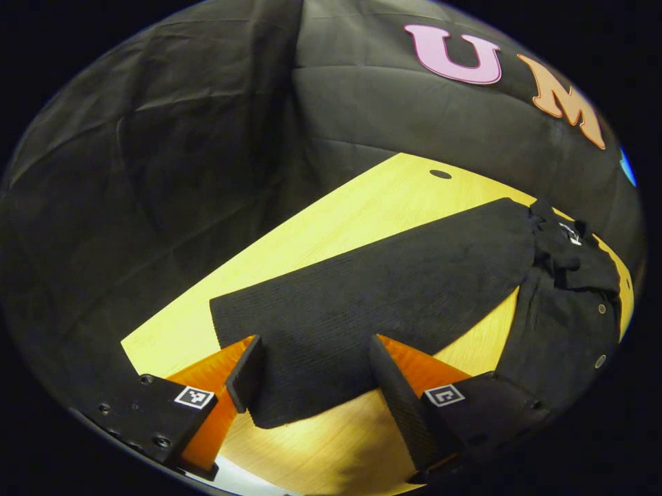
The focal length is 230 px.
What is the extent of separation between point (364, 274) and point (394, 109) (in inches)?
25.05

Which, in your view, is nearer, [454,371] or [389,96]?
[454,371]

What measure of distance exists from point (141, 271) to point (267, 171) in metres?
0.48

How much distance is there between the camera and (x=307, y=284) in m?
0.17

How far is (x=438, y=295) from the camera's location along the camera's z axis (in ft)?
0.53

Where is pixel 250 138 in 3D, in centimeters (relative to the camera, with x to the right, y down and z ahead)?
(-21.7, -34.9, 50.5)

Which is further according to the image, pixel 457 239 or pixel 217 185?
pixel 217 185

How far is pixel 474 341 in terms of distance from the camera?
12.5 cm

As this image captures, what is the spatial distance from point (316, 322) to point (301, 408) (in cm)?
6.8

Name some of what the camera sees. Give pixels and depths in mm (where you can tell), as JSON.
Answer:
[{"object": "yellow wooden table", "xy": [350, 213], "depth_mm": 256}, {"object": "small white tag", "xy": [571, 233]}, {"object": "black shirt", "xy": [398, 289], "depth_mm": 166}]

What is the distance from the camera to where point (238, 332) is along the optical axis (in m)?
0.13

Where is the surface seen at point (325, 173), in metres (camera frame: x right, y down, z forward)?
(-0.016, -0.320, 0.780)

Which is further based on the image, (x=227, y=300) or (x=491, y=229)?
(x=491, y=229)

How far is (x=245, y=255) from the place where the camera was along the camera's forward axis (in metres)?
0.19

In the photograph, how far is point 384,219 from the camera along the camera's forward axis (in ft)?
0.82

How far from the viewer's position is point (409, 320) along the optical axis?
0.470ft

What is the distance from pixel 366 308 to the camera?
0.499 feet

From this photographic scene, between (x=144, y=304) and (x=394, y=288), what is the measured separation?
526 mm
